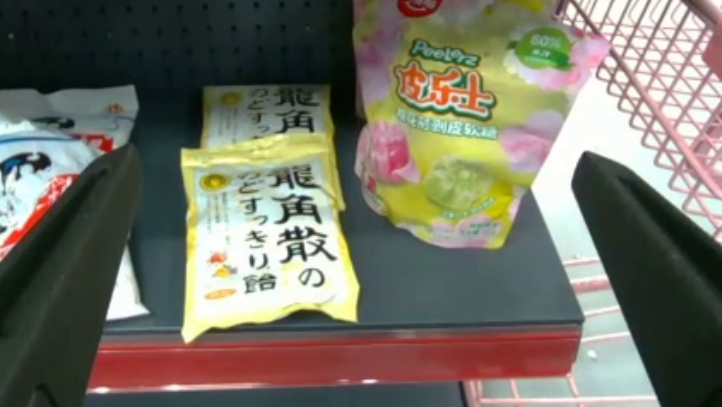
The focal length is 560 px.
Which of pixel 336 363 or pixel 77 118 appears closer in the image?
pixel 336 363

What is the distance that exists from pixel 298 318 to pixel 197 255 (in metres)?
0.087

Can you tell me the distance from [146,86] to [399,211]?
291 mm

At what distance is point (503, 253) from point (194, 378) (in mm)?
253

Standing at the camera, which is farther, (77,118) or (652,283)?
(77,118)

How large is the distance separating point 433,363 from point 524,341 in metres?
0.067

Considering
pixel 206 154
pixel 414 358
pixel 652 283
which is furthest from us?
pixel 206 154

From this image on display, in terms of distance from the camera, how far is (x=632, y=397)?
0.843 metres

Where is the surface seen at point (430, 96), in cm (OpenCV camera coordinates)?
(4.6, -7.4, 39.1)

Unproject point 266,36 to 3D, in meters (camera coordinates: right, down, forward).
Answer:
(-0.092, -0.158, 0.523)

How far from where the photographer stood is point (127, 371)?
38.4cm

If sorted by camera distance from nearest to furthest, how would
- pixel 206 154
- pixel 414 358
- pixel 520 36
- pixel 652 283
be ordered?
pixel 652 283 < pixel 520 36 < pixel 414 358 < pixel 206 154

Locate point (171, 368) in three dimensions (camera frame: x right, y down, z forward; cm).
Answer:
(-13.4, 11.6, 38.9)

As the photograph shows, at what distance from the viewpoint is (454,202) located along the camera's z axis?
1.396 ft

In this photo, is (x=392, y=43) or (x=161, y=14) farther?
(x=161, y=14)

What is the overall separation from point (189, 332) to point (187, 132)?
0.221 meters

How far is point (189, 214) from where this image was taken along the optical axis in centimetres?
43.8

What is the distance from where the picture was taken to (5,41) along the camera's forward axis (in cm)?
49.8

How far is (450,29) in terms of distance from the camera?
0.390 m

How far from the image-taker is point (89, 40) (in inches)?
19.96

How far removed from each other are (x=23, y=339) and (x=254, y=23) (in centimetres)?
48.0

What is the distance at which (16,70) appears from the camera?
52.0cm

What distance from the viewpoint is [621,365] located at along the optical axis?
0.888m
